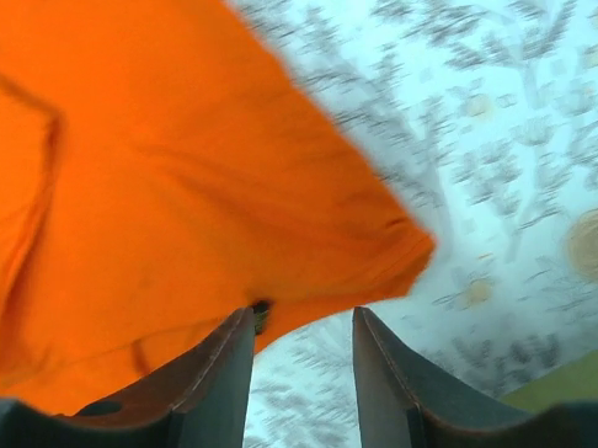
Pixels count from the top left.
Of the spot at x=382, y=200 and the spot at x=332, y=441, which lies nearer to the camera?
The spot at x=382, y=200
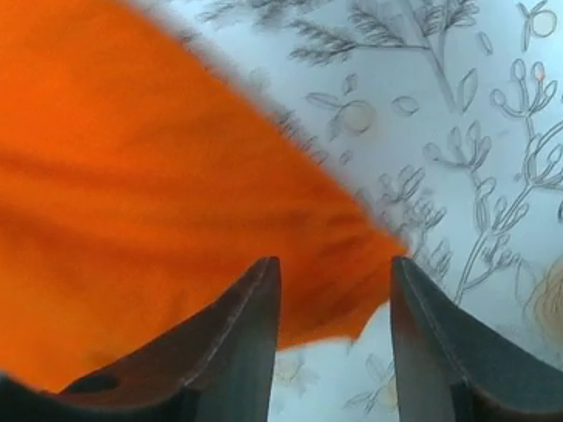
Of the spot at x=259, y=76 and the spot at x=537, y=322, which lies nearer to the camera?
The spot at x=259, y=76
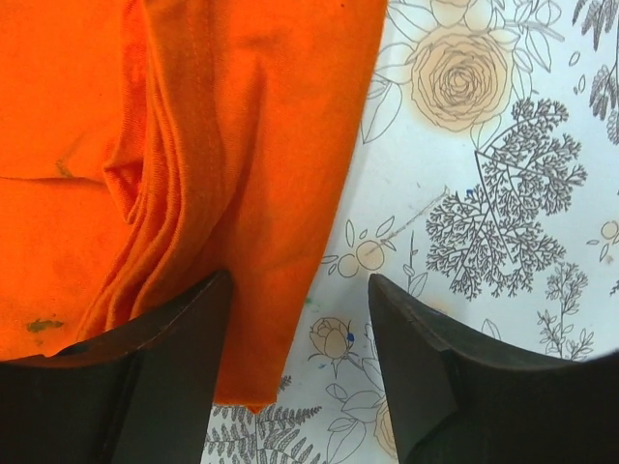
Of the spot at x=502, y=301 and the spot at x=132, y=403, which lies nearer to the camera?
The spot at x=132, y=403
